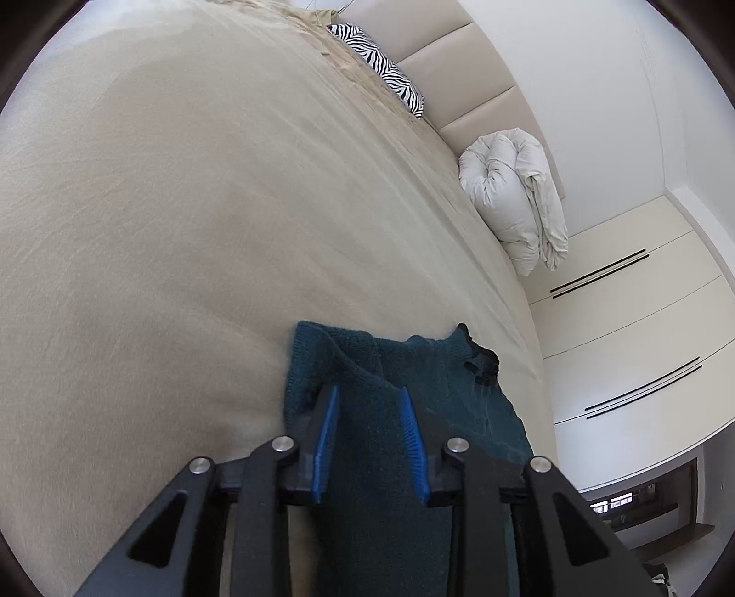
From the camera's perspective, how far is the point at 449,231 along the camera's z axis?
0.485m

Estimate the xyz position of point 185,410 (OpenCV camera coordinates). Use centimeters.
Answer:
(-6.3, 3.3, 7.8)

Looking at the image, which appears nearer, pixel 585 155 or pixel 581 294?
pixel 585 155

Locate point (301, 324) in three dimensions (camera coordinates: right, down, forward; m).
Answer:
(-0.033, 0.004, 0.132)

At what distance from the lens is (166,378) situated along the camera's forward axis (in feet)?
0.251

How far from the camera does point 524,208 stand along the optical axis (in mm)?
1046

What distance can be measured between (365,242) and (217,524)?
0.207 metres

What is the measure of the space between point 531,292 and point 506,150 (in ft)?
4.862

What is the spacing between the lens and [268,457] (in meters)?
0.067

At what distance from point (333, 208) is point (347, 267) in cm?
5.1

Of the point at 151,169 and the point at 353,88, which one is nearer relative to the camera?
the point at 151,169

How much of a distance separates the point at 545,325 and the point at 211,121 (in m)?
2.388

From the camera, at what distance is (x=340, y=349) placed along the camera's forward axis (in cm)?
14.5

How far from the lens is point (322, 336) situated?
0.136 metres

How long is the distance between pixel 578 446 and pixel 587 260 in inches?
60.54

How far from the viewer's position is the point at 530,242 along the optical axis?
1171 millimetres

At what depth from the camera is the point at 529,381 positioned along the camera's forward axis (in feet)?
2.096

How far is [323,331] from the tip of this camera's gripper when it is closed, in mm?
36

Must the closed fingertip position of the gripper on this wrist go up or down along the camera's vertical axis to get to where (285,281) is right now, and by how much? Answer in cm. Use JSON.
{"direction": "up", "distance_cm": 5.2}

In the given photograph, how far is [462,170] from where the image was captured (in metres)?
1.208

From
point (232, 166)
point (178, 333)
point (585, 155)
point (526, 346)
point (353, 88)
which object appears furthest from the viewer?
point (585, 155)

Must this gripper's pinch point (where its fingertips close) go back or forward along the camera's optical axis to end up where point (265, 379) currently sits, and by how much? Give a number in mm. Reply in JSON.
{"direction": "back", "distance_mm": 21}

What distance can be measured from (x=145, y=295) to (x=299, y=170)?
14.5 cm

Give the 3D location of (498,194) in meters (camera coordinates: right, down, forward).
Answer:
(0.546, -0.517, 1.027)

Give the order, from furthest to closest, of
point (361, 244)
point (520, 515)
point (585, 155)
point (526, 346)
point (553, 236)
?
1. point (585, 155)
2. point (553, 236)
3. point (526, 346)
4. point (361, 244)
5. point (520, 515)

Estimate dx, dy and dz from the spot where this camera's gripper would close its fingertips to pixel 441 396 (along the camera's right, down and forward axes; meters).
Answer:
(0.060, 0.032, 0.091)
